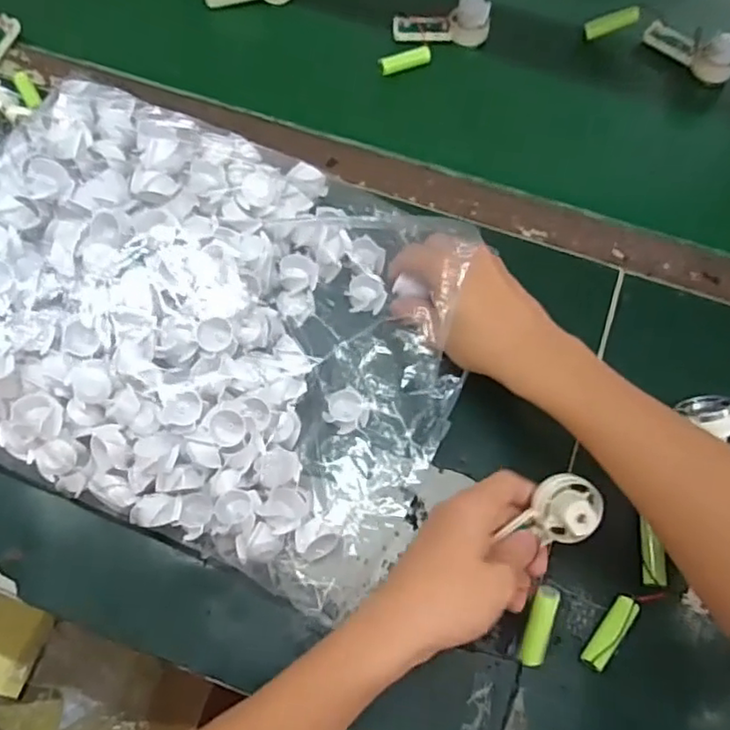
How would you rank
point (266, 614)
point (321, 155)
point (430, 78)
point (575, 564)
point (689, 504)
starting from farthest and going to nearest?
point (430, 78), point (321, 155), point (575, 564), point (266, 614), point (689, 504)

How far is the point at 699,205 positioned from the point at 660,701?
543mm

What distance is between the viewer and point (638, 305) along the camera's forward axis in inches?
19.91

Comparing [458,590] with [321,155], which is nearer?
[458,590]

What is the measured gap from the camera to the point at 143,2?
0.714 meters

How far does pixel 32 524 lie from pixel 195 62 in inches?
21.47

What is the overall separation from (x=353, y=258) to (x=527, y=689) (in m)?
0.328

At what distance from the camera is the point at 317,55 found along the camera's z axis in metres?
0.737

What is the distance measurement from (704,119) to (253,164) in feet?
1.564

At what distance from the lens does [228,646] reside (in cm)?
38.3

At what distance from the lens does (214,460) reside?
0.396 m

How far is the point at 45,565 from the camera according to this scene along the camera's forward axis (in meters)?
0.404

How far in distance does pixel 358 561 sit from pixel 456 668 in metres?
0.092

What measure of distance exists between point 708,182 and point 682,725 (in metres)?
0.547

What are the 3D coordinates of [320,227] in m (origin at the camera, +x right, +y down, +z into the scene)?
(-0.035, -0.103, 0.485)

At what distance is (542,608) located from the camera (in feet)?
1.219

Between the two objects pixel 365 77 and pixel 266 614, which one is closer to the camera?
pixel 266 614

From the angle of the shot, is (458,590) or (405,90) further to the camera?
(405,90)

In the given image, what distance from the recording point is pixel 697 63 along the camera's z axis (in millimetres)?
624

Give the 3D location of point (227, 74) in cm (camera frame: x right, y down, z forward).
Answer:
(-15.7, -32.7, 73.0)

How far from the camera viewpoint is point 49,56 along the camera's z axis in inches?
23.48

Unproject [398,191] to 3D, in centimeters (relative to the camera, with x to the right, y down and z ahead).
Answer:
(2.8, -14.7, 54.7)

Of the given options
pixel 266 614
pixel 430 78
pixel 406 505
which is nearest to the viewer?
pixel 266 614
